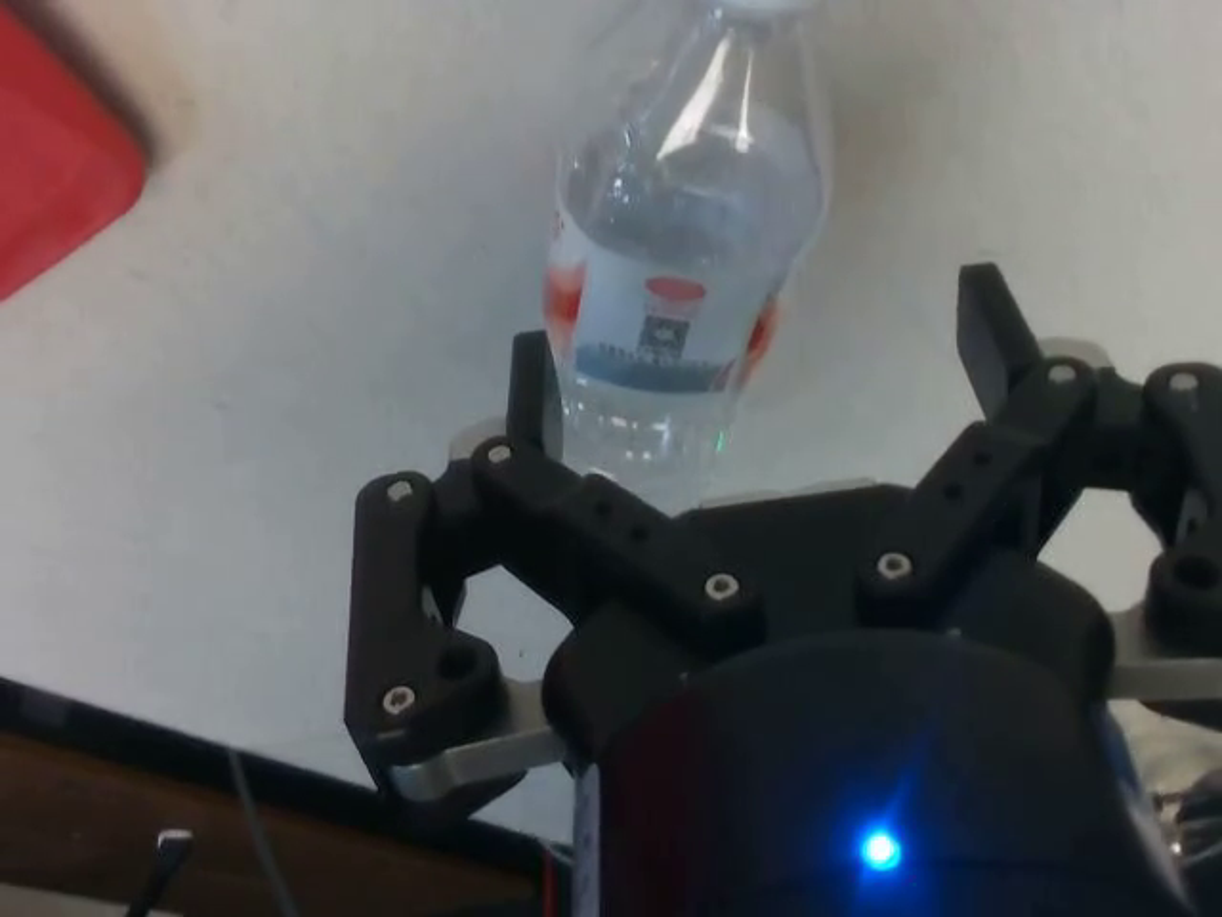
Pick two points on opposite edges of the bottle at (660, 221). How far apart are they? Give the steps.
Actual size ~ 5.6 cm
Opposite edges: (560, 178), (786, 276)
Size in pixels = sqrt((786 - 560)**2 + (276 - 178)**2) = 246 px
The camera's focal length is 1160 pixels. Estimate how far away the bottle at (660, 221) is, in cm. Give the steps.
Depth = focal length * actual size / size in pixels = 1160 * 5.6 / 246 = 26.4 cm
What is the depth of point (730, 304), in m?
0.27
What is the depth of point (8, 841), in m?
1.02
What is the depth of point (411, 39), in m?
0.28
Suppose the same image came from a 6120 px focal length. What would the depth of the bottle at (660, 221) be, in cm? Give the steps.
Depth = focal length * actual size / size in pixels = 6120 * 5.6 / 246 = 139.3 cm
